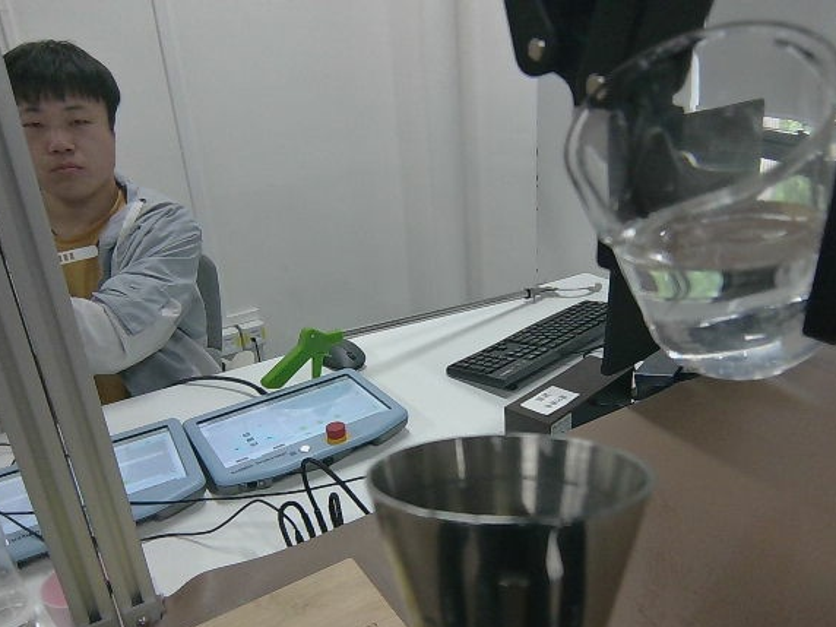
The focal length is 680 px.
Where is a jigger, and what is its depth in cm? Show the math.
Position in the image: (496, 588)
Edges: (395, 567), (623, 567)
Span in pixels = 623 - 395 = 228 px
Real span ≈ 8.4 cm
Distance = focal length · real span / span in pixels = 680 · 8.4 / 228 = 25.1 cm
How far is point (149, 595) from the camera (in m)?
0.57
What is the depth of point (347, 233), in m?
2.76
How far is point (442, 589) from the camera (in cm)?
23.8
